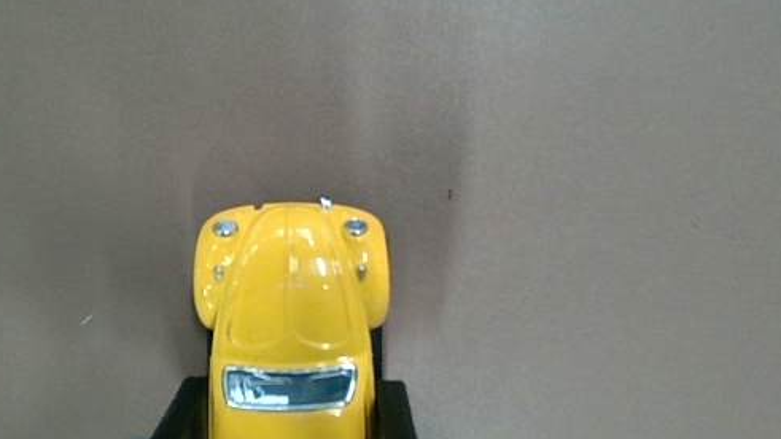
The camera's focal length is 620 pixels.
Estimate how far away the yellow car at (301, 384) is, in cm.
13.6
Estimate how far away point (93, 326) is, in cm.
16.3
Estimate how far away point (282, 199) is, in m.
0.16
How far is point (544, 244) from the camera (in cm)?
16.4
